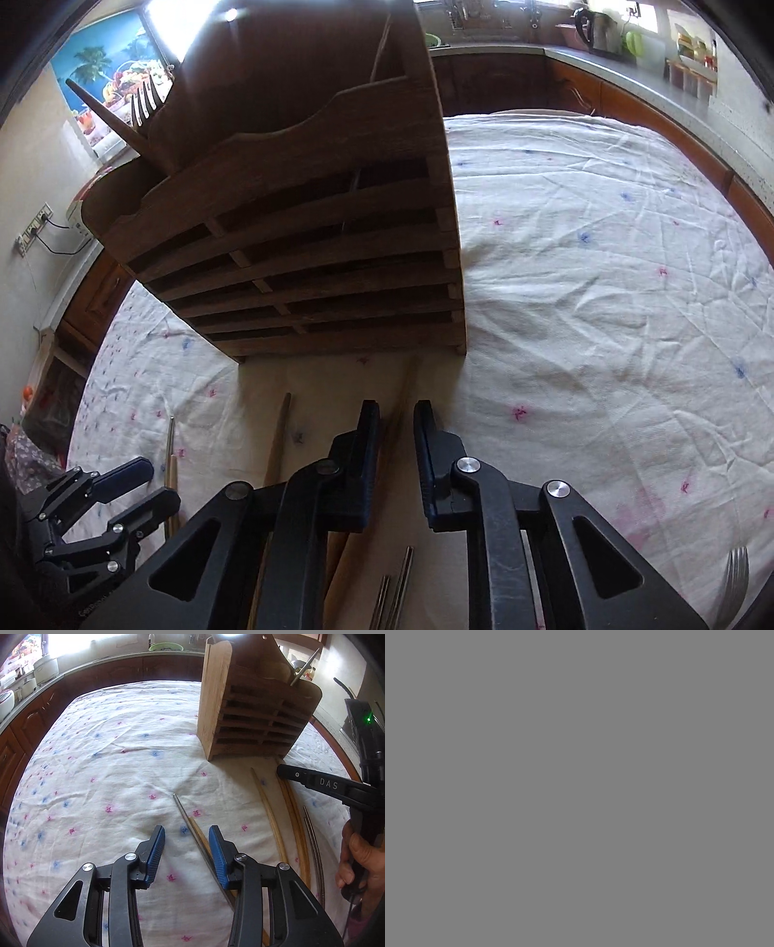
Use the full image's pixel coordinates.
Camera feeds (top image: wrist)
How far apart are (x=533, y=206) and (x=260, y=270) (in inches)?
7.10

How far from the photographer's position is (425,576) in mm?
88

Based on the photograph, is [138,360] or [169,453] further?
[138,360]

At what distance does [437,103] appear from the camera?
0.049 metres

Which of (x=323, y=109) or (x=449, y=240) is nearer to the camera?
(x=323, y=109)

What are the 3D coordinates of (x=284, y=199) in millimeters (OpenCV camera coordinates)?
(-30, -37, 73)

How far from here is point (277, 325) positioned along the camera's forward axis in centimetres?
12.9

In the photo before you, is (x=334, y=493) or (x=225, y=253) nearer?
(x=334, y=493)

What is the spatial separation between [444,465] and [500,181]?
21.2 cm

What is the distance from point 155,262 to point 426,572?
0.552 ft

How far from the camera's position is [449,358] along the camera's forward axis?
138 mm

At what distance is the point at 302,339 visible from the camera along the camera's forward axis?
5.45 inches

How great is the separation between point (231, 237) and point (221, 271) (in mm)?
22

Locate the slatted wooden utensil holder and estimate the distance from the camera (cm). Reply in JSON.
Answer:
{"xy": [309, 252], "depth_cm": 9.0}

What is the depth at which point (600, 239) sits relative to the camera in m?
0.151

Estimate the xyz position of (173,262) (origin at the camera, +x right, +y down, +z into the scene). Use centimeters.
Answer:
(-8.9, -2.9, 9.4)

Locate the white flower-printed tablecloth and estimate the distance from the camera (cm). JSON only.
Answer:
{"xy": [604, 291], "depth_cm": 13.2}

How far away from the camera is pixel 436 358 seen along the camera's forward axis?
0.139 meters

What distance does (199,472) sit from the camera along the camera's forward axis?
134mm
